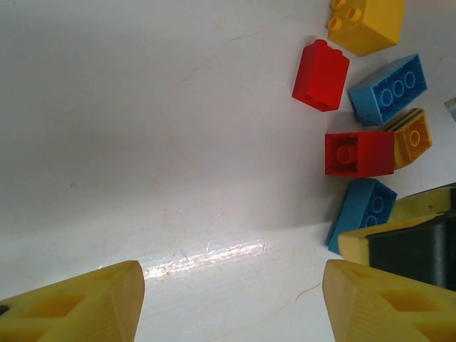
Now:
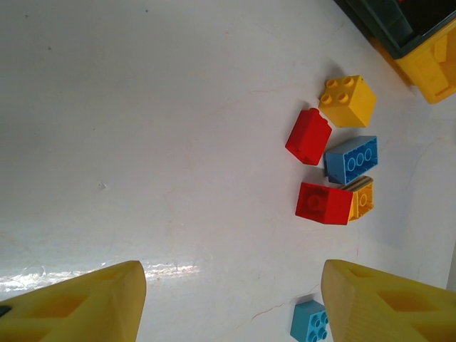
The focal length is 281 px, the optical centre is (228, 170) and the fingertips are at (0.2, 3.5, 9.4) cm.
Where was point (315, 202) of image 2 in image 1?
[345, 155]
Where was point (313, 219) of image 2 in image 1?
[346, 175]
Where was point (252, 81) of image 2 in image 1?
[228, 28]
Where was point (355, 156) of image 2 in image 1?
[390, 86]
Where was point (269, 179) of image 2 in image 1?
[280, 139]
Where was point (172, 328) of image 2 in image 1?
[198, 321]
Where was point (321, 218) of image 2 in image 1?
[355, 171]
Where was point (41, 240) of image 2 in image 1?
[24, 255]
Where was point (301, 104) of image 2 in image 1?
[304, 40]
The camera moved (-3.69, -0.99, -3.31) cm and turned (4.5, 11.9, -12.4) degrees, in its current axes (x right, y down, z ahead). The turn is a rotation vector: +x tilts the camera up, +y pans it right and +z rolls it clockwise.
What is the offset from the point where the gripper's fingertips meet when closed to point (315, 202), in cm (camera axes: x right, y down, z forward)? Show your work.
Match in image 1: (345, 155)
Lens distortion: small
With the camera's turn undone = (345, 155) rotated by (-4.5, -11.9, 12.4) degrees = (280, 195)
Parallax in x = 280 − 315 = -35 px
Pixels from centre = 280 − 228 = 52 px
Depth = (focal length × move right − pixels from centre × move ahead) ÷ parallax = (281 × (-3.69) − 52 × (-3.31)) ÷ (-35) = (-1036.89 − (-172.12)) ÷ (-35) = -864.77 ÷ (-35) = 24.7 cm
Right of the camera = (x − centre x) × depth ÷ focal length = (315 − 228) × 24.7 ÷ 281 = 7.6 cm
Down from the camera = (y − centre y) × depth ÷ focal length = (202 − 170) × 24.7 ÷ 281 = 2.8 cm
From the fingertips = (right, down, depth) − fingertips = (7.6, 2.8, 24.7) − (0.2, 3.5, 9.4) = (7.4, -0.7, 15.3) cm
Between the fingers? no
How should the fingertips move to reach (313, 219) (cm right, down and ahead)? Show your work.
Match in image 1: (346, 175)
Lens distortion: small
With the camera's turn undone = (346, 175) rotated by (-4.5, -11.9, 12.4) degrees = (277, 214)
Parallax in x = 277 − 313 = -36 px
Pixels from centre = 277 − 228 = 49 px
Depth = (focal length × move right − pixels from centre × move ahead) ÷ parallax = (281 × (-3.69) − 49 × (-3.31)) ÷ (-36) = (-1036.89 − (-162.19)) ÷ (-36) = -874.7 ÷ (-36) = 24.3 cm
Right of the camera = (x − centre x) × depth ÷ focal length = (313 − 228) × 24.3 ÷ 281 = 7.4 cm
Down from the camera = (y − centre y) × depth ÷ focal length = (219 − 170) × 24.3 ÷ 281 = 4.2 cm
From the fingertips = (right, down, depth) − fingertips = (7.4, 4.2, 24.3) − (0.2, 3.5, 9.4) = (7.2, 0.7, 14.9) cm
Between the fingers? no
